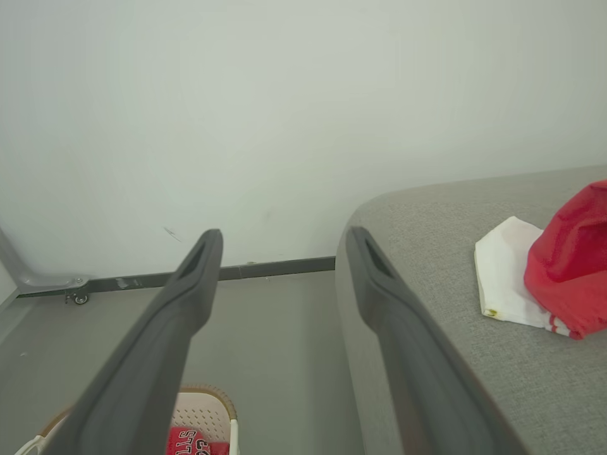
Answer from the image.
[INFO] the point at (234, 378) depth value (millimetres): 648
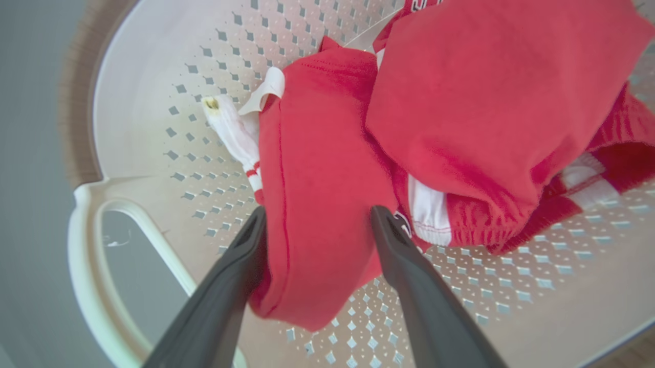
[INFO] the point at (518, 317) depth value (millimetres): 118
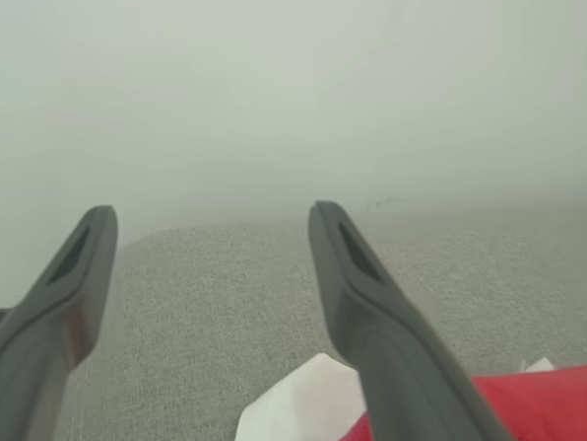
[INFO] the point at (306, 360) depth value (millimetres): 292
